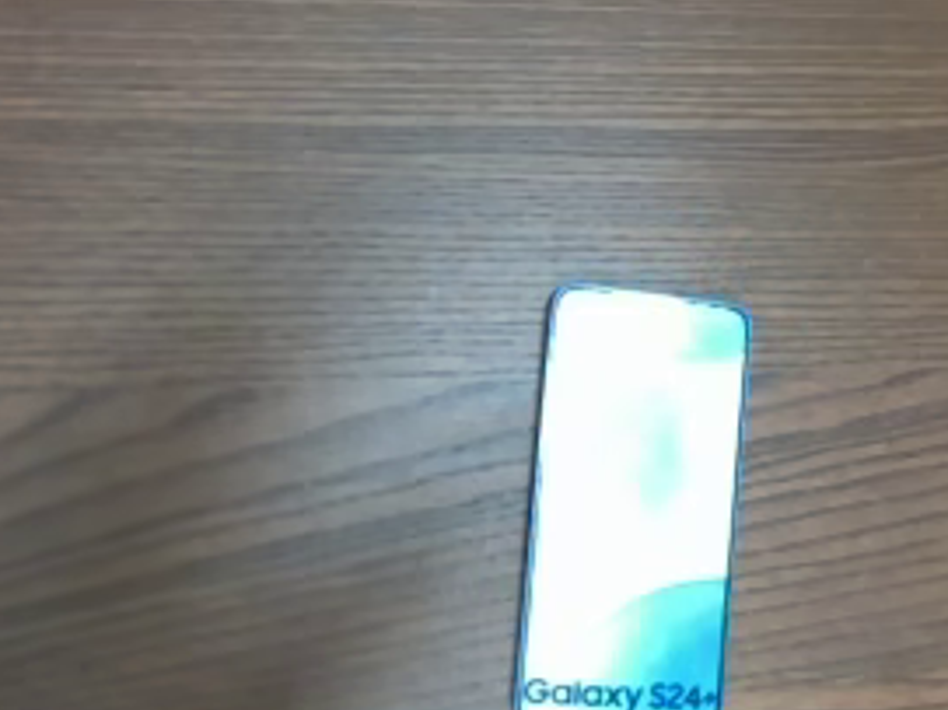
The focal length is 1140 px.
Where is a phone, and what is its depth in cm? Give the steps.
Location: (645, 389)
Opposite edges: (534, 506), (733, 523)
Span in pixels = sqrt((733 - 534)**2 + (523 - 506)**2) = 200 px
Actual span ~ 7.4 cm
Depth = focal length * actual span / span in pixels = 1140 * 7.4 / 200 = 42.2 cm
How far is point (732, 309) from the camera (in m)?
0.426
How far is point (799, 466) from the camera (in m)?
0.440
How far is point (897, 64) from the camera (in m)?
0.463
